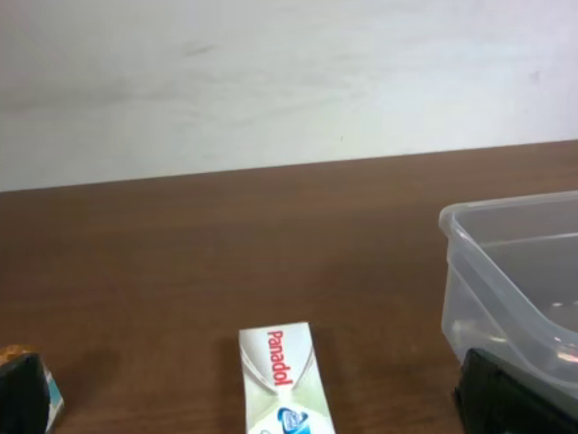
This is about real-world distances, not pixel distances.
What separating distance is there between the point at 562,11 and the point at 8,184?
30.79 inches

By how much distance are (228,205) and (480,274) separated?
330mm

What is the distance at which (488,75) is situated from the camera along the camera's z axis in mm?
600

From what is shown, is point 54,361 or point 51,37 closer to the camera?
point 54,361

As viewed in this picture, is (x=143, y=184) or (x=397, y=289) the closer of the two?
(x=397, y=289)

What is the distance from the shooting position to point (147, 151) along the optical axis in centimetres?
58.4

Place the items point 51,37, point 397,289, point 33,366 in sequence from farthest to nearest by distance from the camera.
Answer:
point 51,37 → point 397,289 → point 33,366

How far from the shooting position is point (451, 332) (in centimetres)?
31.9

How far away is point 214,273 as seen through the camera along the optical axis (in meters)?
0.401

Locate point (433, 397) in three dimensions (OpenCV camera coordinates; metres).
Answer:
(0.093, 0.118, 0.281)

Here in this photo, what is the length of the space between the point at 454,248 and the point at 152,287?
0.258 m

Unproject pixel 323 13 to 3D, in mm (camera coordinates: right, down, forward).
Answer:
(41, -252, 534)

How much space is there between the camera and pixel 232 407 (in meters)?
0.276

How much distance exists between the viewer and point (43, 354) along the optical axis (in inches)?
12.43

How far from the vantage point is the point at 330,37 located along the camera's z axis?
549 millimetres

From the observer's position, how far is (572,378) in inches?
8.14

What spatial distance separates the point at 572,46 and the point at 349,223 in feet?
1.338

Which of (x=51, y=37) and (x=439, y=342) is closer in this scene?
(x=439, y=342)

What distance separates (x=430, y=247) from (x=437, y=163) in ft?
0.715

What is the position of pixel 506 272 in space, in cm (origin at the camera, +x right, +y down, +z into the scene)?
(16.2, 4.1, 33.0)

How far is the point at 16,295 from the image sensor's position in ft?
1.239

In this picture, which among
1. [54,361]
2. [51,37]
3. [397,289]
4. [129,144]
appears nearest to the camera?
[54,361]

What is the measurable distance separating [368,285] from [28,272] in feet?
1.101
